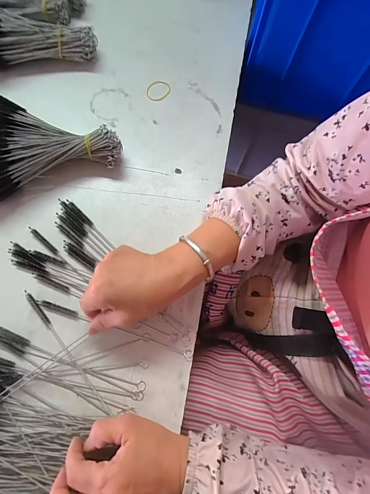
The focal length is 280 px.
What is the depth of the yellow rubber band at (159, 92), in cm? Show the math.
Edges: (145, 91), (170, 91)
True size ≈ 4.1 cm
Size in pixels = 170 − 145 = 25 px
Depth = focal length × true size ÷ size in pixels = 280 × 4.1 ÷ 25 = 45.9 cm
